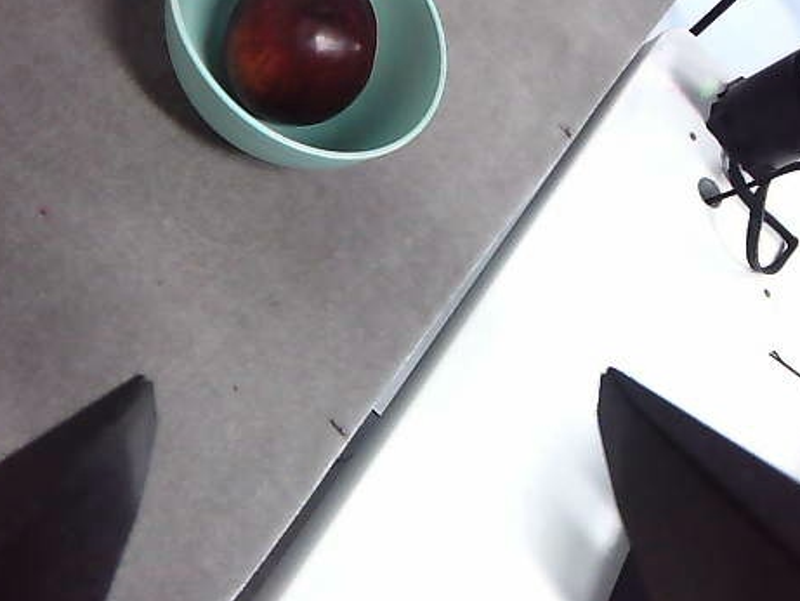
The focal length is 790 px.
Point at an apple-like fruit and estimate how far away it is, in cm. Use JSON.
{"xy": [302, 28], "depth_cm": 30.5}
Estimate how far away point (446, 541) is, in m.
0.329
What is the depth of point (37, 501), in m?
0.087
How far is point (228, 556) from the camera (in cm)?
28.5
